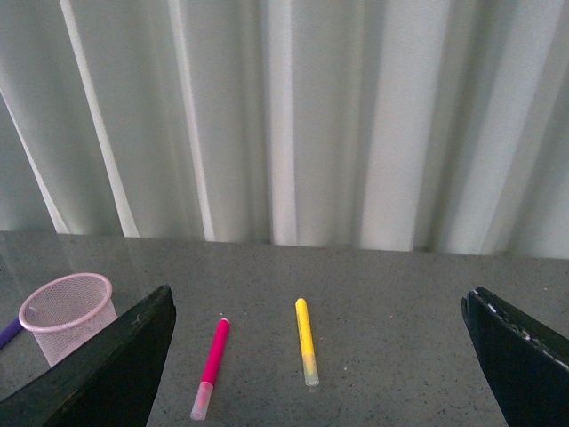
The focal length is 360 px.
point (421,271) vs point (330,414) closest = point (330,414)
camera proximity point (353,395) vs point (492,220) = point (353,395)
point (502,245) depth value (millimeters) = 644
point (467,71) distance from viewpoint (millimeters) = 514
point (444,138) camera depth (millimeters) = 564
